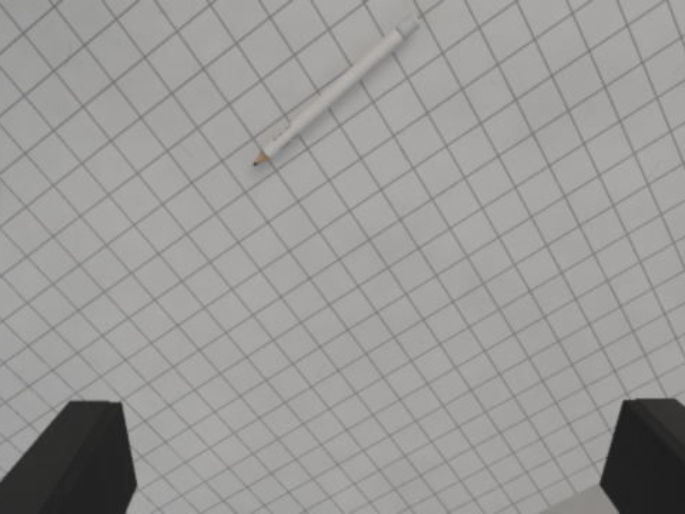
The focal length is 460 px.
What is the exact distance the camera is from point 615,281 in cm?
29.3

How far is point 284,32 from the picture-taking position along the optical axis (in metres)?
0.230

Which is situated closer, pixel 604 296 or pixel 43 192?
pixel 43 192

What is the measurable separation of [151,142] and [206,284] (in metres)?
0.086

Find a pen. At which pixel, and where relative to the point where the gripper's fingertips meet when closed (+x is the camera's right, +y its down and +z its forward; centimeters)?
[338, 87], offset (-0.7, -12.0, 14.6)

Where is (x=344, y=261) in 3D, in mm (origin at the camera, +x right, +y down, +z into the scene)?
(1, 3, 273)

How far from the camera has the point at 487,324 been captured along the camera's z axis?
0.969 feet

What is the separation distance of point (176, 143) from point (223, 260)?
70 mm

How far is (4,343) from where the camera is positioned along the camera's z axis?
0.271 meters

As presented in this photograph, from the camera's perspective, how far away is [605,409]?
0.324m

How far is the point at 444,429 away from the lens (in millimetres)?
319

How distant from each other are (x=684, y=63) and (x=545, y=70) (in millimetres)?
72

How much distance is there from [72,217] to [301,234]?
0.129 m

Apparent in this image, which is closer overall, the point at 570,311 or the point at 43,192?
the point at 43,192

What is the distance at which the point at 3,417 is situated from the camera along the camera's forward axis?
0.944 feet

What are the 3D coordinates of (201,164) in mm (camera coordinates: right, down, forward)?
(-77, -50, 247)

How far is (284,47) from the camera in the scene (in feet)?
0.763
